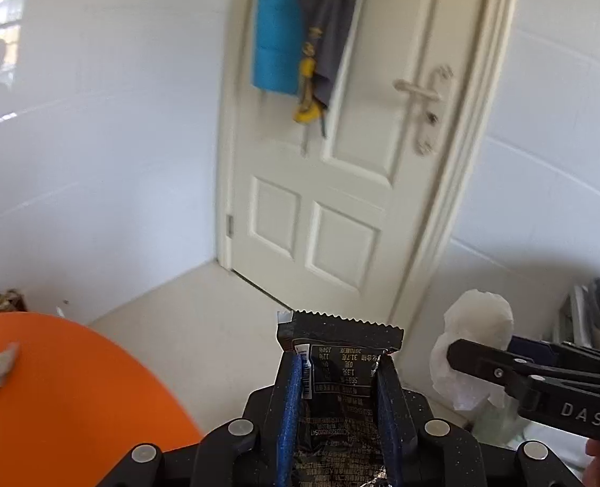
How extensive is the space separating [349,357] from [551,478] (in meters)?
0.074

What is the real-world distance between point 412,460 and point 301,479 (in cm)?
3.8

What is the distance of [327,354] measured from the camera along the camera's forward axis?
0.348 feet

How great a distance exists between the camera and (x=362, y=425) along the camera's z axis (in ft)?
0.309

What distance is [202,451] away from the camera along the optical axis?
6.3cm

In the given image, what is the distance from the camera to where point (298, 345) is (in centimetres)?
10.8

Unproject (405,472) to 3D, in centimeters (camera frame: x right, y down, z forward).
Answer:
(2.3, 5.1, 5.8)

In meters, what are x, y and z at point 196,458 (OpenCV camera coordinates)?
(-0.025, 0.047, 0.060)

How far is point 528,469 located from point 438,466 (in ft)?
0.070

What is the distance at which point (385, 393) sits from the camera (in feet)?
0.283

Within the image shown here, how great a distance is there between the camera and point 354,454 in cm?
8.7

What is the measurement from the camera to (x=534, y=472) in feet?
0.144

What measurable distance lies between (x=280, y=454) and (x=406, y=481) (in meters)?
0.031

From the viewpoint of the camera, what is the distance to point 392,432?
2.80 inches

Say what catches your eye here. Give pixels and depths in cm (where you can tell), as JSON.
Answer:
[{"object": "black snack wrapper", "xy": [337, 441], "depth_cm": 9.1}, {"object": "orange round table", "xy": [43, 441]}, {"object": "bag", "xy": [479, 316]}, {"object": "white door", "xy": [351, 176]}]
